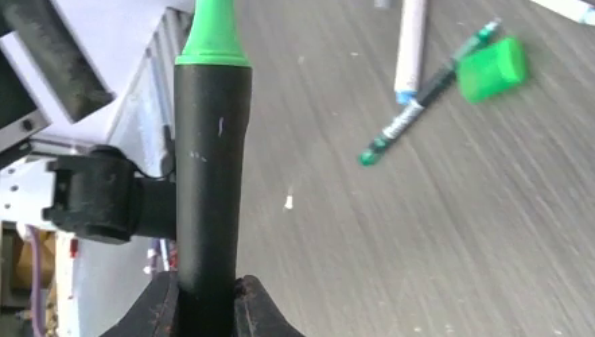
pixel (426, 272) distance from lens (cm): 35.6
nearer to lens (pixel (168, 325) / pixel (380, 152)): pixel (168, 325)
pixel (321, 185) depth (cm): 45.2
